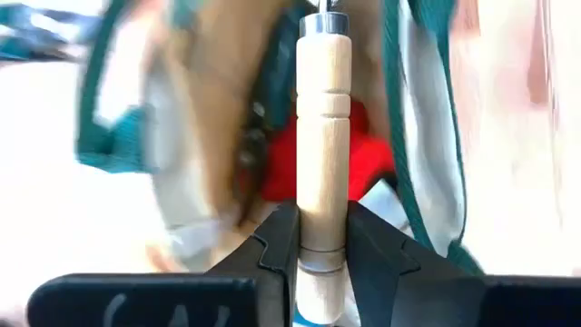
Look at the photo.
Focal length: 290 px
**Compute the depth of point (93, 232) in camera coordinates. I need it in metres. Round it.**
approx. 0.28 metres

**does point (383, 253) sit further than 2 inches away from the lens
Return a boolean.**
true

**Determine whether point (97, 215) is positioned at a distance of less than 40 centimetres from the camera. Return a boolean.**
true

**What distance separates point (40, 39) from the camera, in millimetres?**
approx. 266 millimetres

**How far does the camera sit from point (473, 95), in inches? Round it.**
approx. 9 inches

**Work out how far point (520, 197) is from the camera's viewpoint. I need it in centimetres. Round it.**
approx. 23 centimetres

